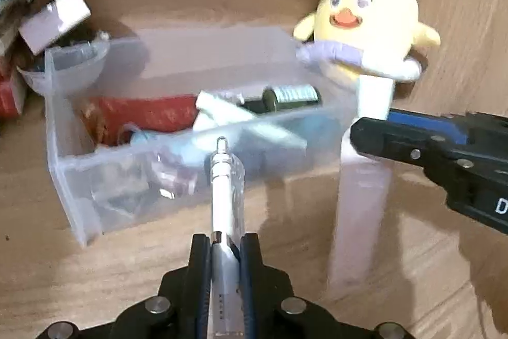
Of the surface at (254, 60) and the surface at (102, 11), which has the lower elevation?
surface at (254, 60)
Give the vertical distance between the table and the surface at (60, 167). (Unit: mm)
77
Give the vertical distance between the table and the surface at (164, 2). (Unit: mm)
84
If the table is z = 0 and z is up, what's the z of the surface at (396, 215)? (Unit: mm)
0
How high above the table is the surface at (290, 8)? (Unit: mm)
77
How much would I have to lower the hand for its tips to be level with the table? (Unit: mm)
77
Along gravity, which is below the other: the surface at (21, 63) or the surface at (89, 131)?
surface at (89, 131)
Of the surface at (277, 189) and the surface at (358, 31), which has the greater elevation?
surface at (358, 31)
